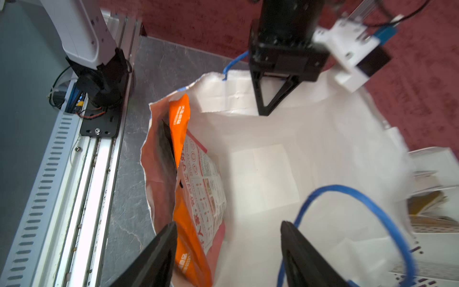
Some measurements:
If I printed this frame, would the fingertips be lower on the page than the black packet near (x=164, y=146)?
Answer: Yes.
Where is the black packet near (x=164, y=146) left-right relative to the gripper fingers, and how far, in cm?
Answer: About 7.9 centimetres to the left.
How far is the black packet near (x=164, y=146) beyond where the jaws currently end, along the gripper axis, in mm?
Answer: About 113 millimetres.
